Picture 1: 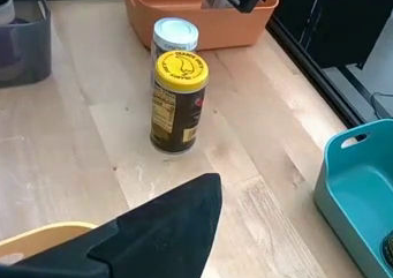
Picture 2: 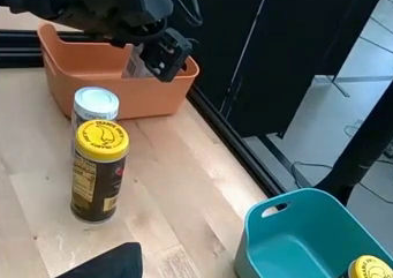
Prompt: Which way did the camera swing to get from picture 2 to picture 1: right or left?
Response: left

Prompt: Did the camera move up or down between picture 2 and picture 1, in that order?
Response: down

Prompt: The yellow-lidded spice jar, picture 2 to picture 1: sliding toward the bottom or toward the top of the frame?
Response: toward the top

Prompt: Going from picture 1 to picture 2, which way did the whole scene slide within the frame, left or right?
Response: left

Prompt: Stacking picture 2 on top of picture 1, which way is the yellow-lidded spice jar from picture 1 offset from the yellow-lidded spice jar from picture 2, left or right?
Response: right

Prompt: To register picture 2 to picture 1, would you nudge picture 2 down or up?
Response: up

